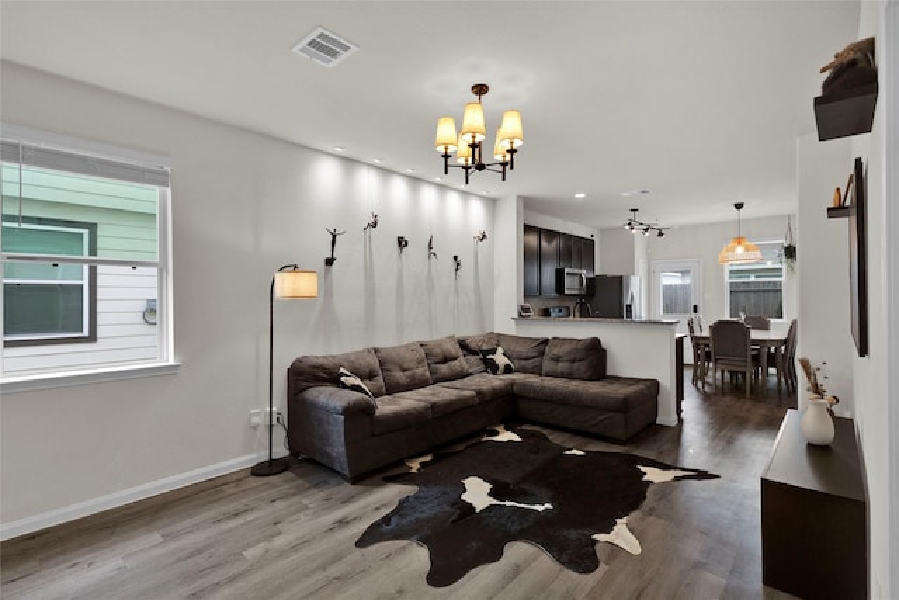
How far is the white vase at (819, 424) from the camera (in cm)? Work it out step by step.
Opposite edges: (816, 396), (816, 446)
Real size ~ 27.5 cm
Apparent size = 446 - 396 = 50 px
Focal length ~ 440 px
Distance from the camera = focal length * real size / apparent size = 440 * 27.5 / 50 = 242.0 cm
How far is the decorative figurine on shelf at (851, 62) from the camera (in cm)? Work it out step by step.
Opposite edges: (874, 37), (823, 95)
Real size ~ 24.8 cm
Apparent size = sqrt((874 - 823)**2 + (95 - 37)**2) = 77 px
Distance from the camera = focal length * real size / apparent size = 440 * 24.8 / 77 = 141.7 cm
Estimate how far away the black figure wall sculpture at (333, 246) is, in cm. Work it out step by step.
Opposite edges: (334, 228), (331, 266)
Real size ~ 37.0 cm
Apparent size = sqrt((334 - 331)**2 + (266 - 228)**2) = 38 px
Distance from the camera = focal length * real size / apparent size = 440 * 37.0 / 38 = 428.4 cm
